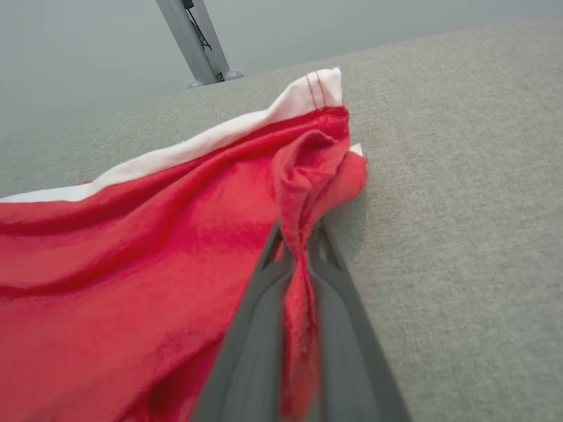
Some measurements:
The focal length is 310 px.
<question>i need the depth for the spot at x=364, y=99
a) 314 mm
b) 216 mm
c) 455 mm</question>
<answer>b)</answer>
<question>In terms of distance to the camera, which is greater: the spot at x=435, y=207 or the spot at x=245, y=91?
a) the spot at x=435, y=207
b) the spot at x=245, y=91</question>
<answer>b)</answer>
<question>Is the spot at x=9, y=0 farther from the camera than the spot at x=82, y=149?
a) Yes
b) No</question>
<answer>a)</answer>
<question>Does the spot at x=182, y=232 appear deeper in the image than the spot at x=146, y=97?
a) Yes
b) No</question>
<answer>b)</answer>
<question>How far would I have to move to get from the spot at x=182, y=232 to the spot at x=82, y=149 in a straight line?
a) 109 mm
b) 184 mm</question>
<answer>b)</answer>
